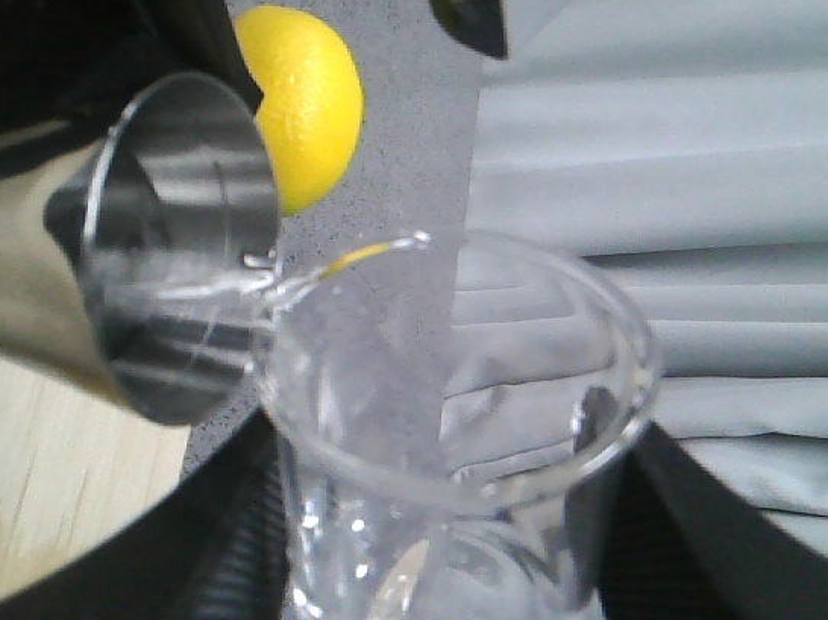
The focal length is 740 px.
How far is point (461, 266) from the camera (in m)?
0.126
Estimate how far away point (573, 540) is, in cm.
9.6
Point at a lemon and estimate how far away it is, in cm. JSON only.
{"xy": [301, 62], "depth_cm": 28.4}
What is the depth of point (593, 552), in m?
0.101
